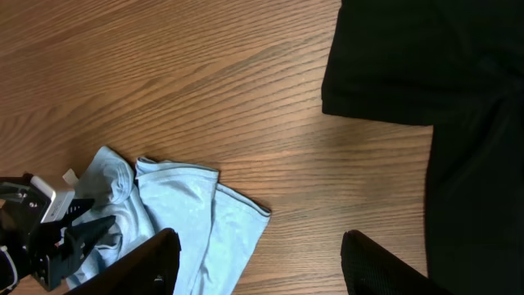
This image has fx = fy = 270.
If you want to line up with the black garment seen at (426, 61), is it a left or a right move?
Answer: right
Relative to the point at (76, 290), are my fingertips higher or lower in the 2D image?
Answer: higher
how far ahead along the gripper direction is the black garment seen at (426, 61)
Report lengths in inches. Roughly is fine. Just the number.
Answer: 7
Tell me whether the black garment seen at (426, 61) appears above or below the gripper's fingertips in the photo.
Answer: above
